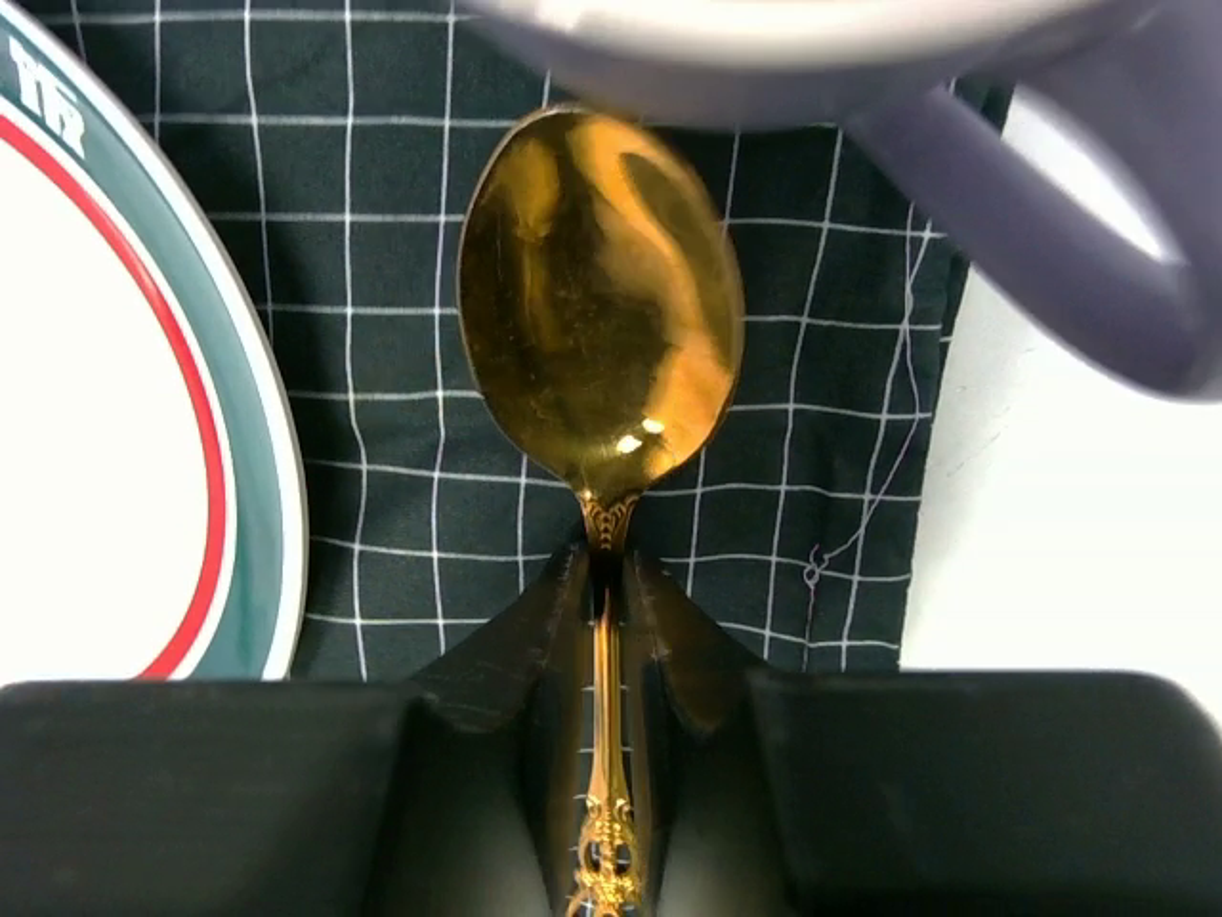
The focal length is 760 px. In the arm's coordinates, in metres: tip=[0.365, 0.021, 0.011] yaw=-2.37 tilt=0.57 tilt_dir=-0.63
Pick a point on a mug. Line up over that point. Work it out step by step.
Mug: at (1131, 67)
Spot straight below the gripper: (605, 560)
Gap right in the picture ~ 0.084 m
Gap up in the picture ~ 0.086 m
Picture right, in the arm's axes = (cos(yaw), sin(yaw)) = (cos(-2.37), sin(-2.37)) = (-0.717, -0.697)
Picture up, in the arm's axes = (-sin(yaw), cos(yaw)) = (0.697, -0.717)
Move = gap right * picture right + gap up * picture up = 0.084 * (-0.717, -0.697) + 0.086 * (0.697, -0.717) = (0.000, -0.120) m
Target = tip + move = (0.365, 0.021) + (0.000, -0.120) = (0.365, -0.099) m
Distance to move = sqrt(0.000**2 + (-0.120)**2) = 0.120 m
Already lined up (within 0.02 m)? 0.120 >= 0.02, so no
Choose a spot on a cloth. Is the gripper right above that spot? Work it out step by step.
Cloth: at (329, 128)
Spot straight below the gripper: (605, 560)
Gap right in the picture ~ -0.048 m
Gap up in the picture ~ 0.081 m
Picture right, in the arm's axes = (cos(yaw), sin(yaw)) = (cos(-2.37), sin(-2.37)) = (-0.717, -0.697)
Picture up, in the arm's axes = (-sin(yaw), cos(yaw)) = (0.697, -0.717)
Move = gap right * picture right + gap up * picture up = -0.048 * (-0.717, -0.697) + 0.081 * (0.697, -0.717) = (0.091, -0.025) m
Target = tip + move = (0.365, 0.021) + (0.091, -0.025) = (0.456, -0.004) m
Distance to move = sqrt(0.091**2 + (-0.025)**2) = 0.094 m
Lined up (within 0.02 m)? 0.094 >= 0.02, so no
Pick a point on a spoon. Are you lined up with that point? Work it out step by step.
Spoon: at (600, 287)
Spot straight below the gripper: (605, 560)
Gap right in the picture ~ 0.001 m
Gap up in the picture ~ 0.054 m
Picture right, in the arm's axes = (cos(yaw), sin(yaw)) = (cos(-2.37), sin(-2.37)) = (-0.717, -0.697)
Picture up, in the arm's axes = (-sin(yaw), cos(yaw)) = (0.697, -0.717)
Move = gap right * picture right + gap up * picture up = 0.001 * (-0.717, -0.697) + 0.054 * (0.697, -0.717) = (0.037, -0.039) m
Target = tip + move = (0.365, 0.021) + (0.037, -0.039) = (0.402, -0.018) m
Distance to move = sqrt(0.037**2 + (-0.039)**2) = 0.054 m
Lined up (within 0.02 m)? 0.054 >= 0.02, so no
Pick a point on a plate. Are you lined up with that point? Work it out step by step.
Plate: at (155, 491)
Spot straight below the gripper: (605, 560)
Gap right in the picture ~ -0.095 m
Gap up in the picture ~ 0.011 m
Picture right, in the arm's axes = (cos(yaw), sin(yaw)) = (cos(-2.37), sin(-2.37)) = (-0.717, -0.697)
Picture up, in the arm's axes = (-sin(yaw), cos(yaw)) = (0.697, -0.717)
Move = gap right * picture right + gap up * picture up = -0.095 * (-0.717, -0.697) + 0.011 * (0.697, -0.717) = (0.076, 0.058) m
Target = tip + move = (0.365, 0.021) + (0.076, 0.058) = (0.441, 0.079) m
Distance to move = sqrt(0.076**2 + 0.058**2) = 0.096 m
Lined up (within 0.02 m)? 0.096 >= 0.02, so no
